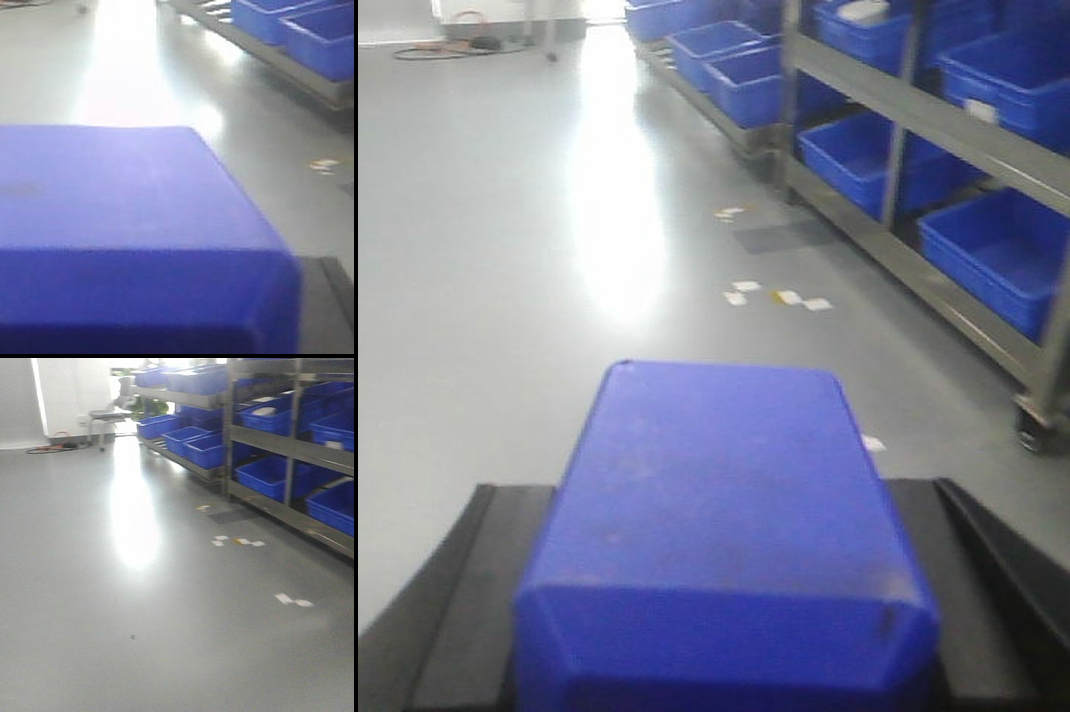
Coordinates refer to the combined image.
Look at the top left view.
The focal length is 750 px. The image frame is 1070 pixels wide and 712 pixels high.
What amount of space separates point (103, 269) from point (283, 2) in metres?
3.42

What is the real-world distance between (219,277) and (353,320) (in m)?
0.03

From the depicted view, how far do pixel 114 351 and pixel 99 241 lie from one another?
0.54 inches

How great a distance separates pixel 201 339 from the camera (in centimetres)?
7.8

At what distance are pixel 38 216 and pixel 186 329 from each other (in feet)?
0.08

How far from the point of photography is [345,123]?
118.58 inches

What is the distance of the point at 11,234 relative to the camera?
86 millimetres

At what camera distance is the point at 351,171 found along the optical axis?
263.6 centimetres

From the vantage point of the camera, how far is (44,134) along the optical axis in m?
0.13

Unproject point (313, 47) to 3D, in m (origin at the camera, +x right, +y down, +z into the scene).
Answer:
(0.491, -0.472, 2.807)

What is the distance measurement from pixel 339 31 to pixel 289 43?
21.4cm

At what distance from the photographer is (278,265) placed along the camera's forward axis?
0.271ft

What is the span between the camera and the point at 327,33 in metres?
3.01

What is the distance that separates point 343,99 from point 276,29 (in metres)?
0.46

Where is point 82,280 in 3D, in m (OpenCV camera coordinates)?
(-0.010, 0.011, 0.080)

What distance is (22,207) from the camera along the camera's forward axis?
0.10 metres

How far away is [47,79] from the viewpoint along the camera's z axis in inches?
131.76

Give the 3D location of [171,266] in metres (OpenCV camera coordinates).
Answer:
(-0.001, 0.010, 0.082)
